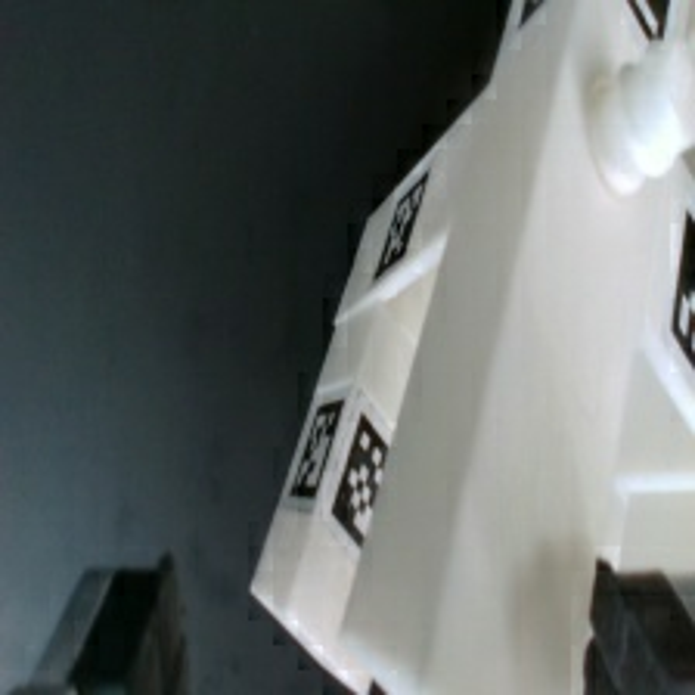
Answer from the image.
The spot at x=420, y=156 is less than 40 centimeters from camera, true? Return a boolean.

true

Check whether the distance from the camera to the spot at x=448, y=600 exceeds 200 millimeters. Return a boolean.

false

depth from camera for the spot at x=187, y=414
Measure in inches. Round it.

8 inches

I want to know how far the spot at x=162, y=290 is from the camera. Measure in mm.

189 millimeters

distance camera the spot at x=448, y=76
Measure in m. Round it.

0.19 meters

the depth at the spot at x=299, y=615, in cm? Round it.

15 centimeters

